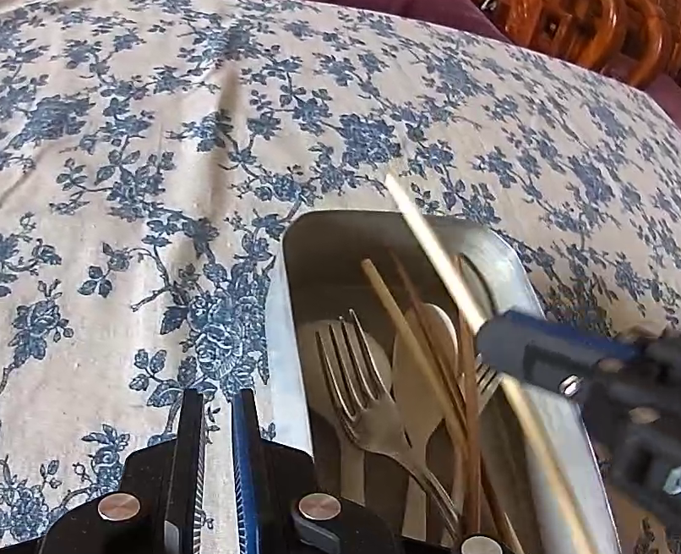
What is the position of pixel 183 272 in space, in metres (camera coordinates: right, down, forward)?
(-0.080, -0.002, 0.257)

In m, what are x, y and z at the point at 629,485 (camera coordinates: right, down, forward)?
(0.062, 0.041, 0.089)

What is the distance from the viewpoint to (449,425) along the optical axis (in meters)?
0.225

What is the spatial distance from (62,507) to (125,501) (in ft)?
0.427

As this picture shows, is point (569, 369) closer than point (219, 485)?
Yes

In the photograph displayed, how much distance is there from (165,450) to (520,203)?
34.9cm

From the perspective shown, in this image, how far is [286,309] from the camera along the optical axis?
0.189 meters

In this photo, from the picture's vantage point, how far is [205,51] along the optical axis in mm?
417

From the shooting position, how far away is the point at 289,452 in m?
0.100

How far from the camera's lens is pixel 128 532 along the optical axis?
69 mm

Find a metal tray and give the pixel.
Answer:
[292, 293]

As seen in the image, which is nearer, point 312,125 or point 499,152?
point 312,125

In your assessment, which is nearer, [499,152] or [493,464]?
[493,464]

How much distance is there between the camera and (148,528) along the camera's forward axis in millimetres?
73

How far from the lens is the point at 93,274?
0.241m

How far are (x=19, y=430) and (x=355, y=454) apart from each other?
0.463 feet

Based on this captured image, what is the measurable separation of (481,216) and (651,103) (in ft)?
1.922

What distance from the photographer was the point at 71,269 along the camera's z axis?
241mm
